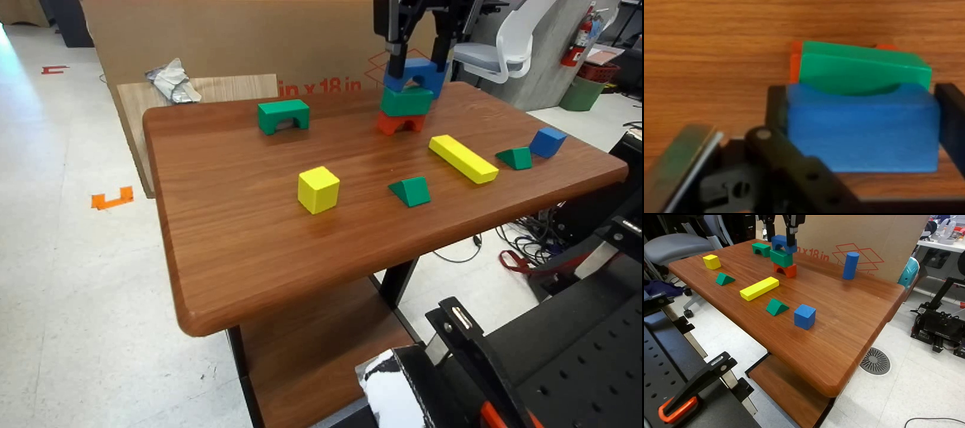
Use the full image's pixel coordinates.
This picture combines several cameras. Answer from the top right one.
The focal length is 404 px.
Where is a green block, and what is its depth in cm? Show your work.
Pixel: (851, 71)
Edges: (799, 65), (931, 79)
Span in the image = √((931 − 799)² + (79 − 65)²) = 133 px
Real span ≈ 5.8 cm
Distance = focal length × real span / span in the image = 404 × 5.8 / 133 = 17.6 cm
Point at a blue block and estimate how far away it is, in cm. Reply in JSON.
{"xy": [862, 134], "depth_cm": 15.8}
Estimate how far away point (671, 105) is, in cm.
26.5
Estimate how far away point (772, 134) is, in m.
0.12
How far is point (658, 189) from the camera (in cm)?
9.5
